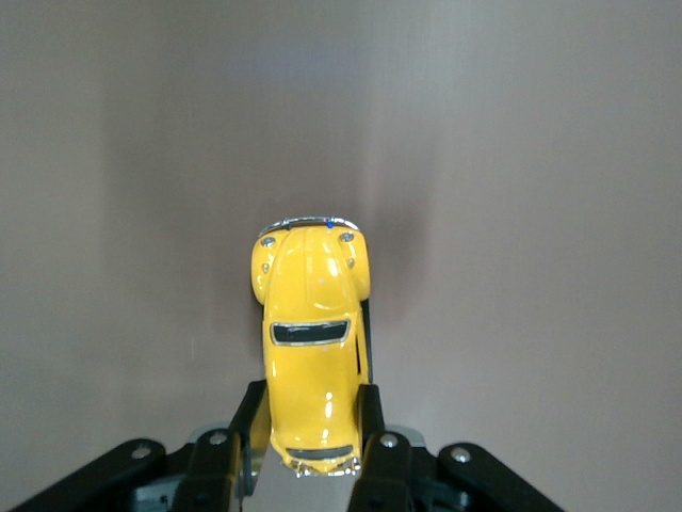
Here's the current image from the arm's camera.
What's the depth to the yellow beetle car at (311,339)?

14.3 centimeters

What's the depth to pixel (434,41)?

16.5 centimeters

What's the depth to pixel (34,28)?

16.0 centimeters

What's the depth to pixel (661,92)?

17.0 centimeters

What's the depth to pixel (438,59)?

16.6 centimeters

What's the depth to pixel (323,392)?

14.3 centimeters

